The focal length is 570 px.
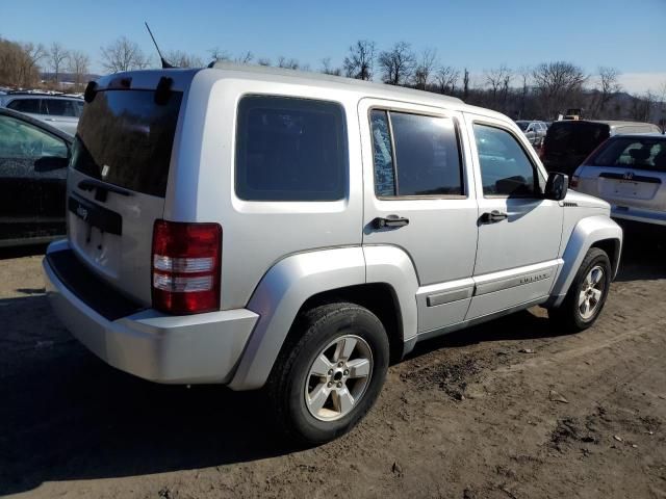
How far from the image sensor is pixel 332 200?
288cm

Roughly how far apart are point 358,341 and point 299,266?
63 cm

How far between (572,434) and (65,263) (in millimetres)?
3172

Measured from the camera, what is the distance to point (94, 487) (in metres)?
2.68

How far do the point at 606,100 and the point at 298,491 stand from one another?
78.8 m

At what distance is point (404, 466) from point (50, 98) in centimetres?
1442

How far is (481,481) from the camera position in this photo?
9.42 ft

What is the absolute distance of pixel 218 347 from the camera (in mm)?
2562

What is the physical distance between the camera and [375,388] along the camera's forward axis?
10.6 ft

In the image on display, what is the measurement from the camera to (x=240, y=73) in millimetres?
2668

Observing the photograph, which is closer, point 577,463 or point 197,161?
point 197,161

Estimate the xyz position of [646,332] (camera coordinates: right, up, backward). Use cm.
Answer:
(285, -75, -515)

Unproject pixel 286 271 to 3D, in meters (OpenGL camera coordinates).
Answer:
(-0.22, -0.11, -2.67)

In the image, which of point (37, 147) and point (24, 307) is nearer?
point (24, 307)

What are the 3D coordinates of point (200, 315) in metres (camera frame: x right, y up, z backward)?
(-0.59, -0.29, -2.52)

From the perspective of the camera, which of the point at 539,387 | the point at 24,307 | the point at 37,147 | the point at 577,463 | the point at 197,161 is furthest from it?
the point at 37,147

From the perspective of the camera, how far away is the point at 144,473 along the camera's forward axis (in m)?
2.79

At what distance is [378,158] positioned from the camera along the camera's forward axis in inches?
123

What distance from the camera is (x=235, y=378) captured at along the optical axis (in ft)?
8.82

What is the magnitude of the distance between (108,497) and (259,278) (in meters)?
1.23

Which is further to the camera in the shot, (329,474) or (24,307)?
(24,307)

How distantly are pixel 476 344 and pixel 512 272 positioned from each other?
87 centimetres

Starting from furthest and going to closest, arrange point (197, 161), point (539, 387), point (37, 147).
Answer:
point (37, 147) → point (539, 387) → point (197, 161)
